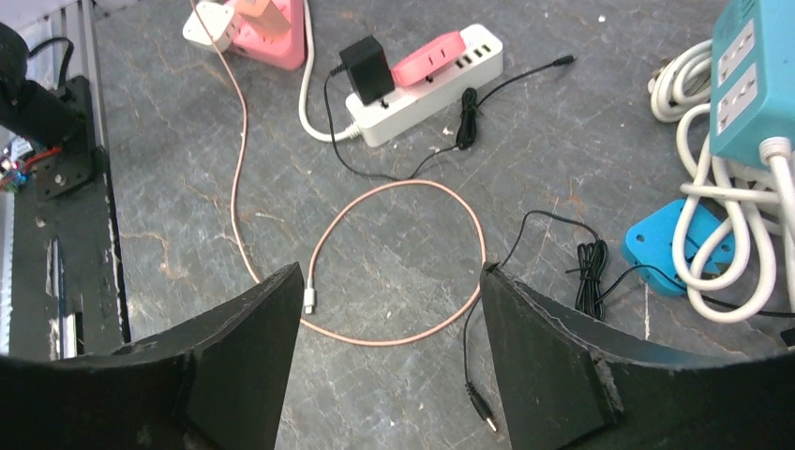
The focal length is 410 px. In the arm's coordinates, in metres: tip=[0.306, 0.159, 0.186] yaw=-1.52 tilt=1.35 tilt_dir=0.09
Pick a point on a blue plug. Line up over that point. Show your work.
Blue plug: pixel (665, 247)
Where the gripper would land: (436, 351)
Gap right in the image ≈ 0.168 m
Gap up in the image ≈ 0.063 m
Image right, in the arm's axes = (cos(yaw), sin(yaw)) = (cos(-1.52), sin(-1.52)) = (0.051, -0.999)
Image up, in the arm's axes = (-sin(yaw), cos(yaw)) = (0.999, 0.051)
Move = gap right × image right + gap up × image up = 0.168 × (0.051, -0.999) + 0.063 × (0.999, 0.051) = (0.072, -0.165) m
New position = tip + move = (0.306, 0.159) + (0.072, -0.165) = (0.378, -0.006) m
Distance to move = √(0.072² + (-0.165)²) = 0.180 m
Lined up before the move (within 0.02 m)? 0.180 ≥ 0.02, so no
